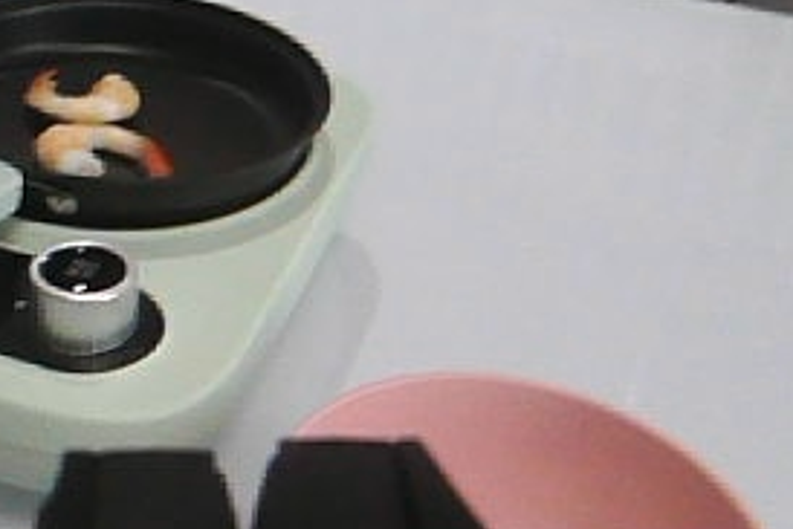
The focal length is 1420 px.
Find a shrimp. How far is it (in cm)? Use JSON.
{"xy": [68, 151], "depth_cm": 50.2}
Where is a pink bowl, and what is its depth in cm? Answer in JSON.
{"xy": [609, 515], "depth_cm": 39.7}
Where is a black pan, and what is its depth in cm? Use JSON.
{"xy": [235, 96], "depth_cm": 57.2}
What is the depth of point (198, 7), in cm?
59.5
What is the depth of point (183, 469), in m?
0.104
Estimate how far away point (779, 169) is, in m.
0.684
